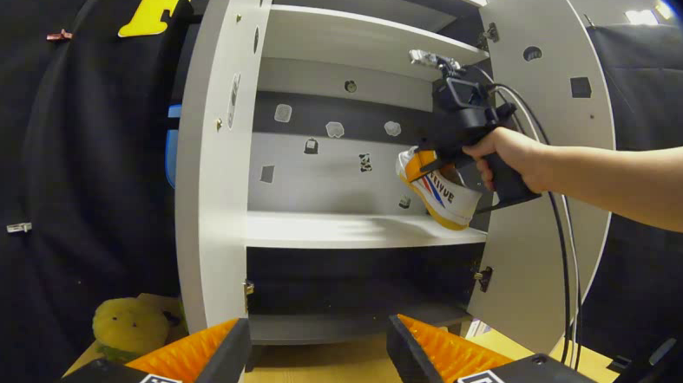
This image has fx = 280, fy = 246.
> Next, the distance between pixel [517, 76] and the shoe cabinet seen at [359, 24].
33.1 cm.
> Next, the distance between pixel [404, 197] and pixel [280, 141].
37.3 cm.
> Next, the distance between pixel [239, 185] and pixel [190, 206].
17.0 cm.
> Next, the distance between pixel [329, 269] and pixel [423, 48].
65.6 cm.
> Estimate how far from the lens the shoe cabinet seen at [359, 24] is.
45.8 cm.
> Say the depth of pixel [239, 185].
29.7 cm.
